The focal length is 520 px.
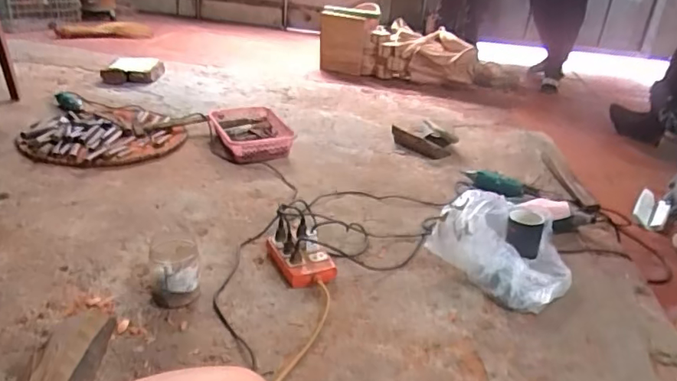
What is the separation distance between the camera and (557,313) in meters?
1.034

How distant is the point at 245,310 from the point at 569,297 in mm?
664

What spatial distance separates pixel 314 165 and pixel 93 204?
2.236ft

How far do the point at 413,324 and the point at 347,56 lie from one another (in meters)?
1.749

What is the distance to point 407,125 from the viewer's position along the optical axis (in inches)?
76.06

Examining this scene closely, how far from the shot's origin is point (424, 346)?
3.115ft

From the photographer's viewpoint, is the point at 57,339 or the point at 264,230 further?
the point at 264,230

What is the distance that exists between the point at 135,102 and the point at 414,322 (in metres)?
1.403

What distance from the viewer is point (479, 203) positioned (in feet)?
3.726

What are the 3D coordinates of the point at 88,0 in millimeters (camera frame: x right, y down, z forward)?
(-1214, -924, 2515)

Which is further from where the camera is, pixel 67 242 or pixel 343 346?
pixel 67 242

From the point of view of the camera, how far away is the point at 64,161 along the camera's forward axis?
1.441 m

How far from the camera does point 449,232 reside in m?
1.146

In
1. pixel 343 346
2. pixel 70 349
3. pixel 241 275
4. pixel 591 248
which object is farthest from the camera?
pixel 591 248

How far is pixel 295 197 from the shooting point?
1.486 metres

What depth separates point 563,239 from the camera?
49.24 inches

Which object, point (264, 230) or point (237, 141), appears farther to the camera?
point (237, 141)

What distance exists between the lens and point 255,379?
0.562 m

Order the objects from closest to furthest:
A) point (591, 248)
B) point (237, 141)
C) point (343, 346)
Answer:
point (343, 346) < point (591, 248) < point (237, 141)

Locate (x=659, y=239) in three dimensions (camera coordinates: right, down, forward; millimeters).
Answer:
(877, 133, 1415)

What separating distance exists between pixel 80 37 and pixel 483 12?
2017 mm

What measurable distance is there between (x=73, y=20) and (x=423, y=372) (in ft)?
8.115

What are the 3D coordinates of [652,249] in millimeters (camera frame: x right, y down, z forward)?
(839, 159, 1387)
